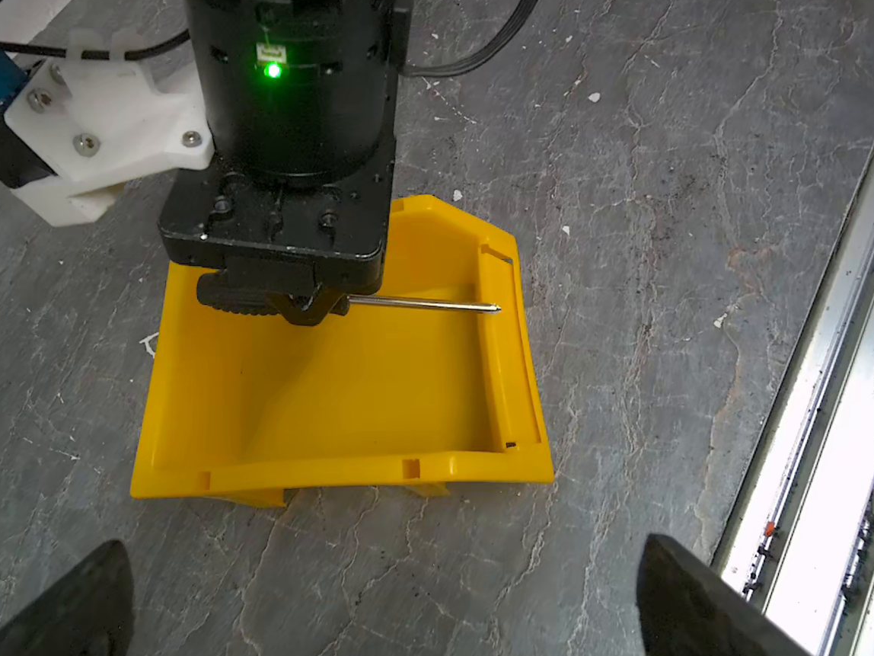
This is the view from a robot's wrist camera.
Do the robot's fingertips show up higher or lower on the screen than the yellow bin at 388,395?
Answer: In the picture, the robot's fingertips appear lower than the yellow bin at 388,395.
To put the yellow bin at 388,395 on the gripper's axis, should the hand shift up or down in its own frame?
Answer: You'd move down.
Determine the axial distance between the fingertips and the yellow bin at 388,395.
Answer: The yellow bin at 388,395: 0.177 m.
